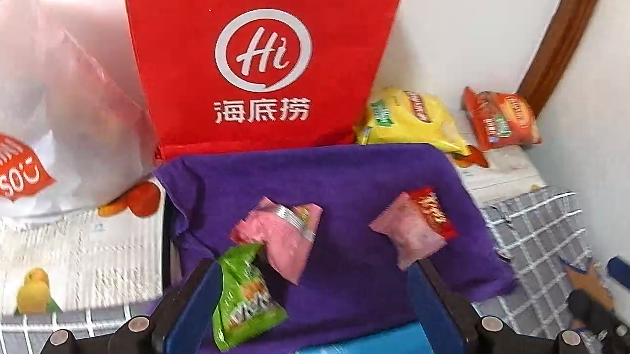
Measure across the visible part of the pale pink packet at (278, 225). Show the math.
True span ~ 5.9 cm
Endpoints: (255, 209), (311, 249)
Apparent span = sqrt((311 - 255)**2 + (249 - 209)**2) = 69 px
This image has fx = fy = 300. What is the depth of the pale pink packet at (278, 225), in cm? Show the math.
Distance from the camera = focal length * true span / apparent span = 300 * 5.9 / 69 = 25.7 cm
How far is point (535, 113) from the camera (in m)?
0.539
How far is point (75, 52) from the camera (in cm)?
19.5
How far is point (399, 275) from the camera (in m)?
0.290
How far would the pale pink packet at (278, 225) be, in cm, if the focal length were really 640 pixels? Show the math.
Distance from the camera = focal length * true span / apparent span = 640 * 5.9 / 69 = 54.7 cm
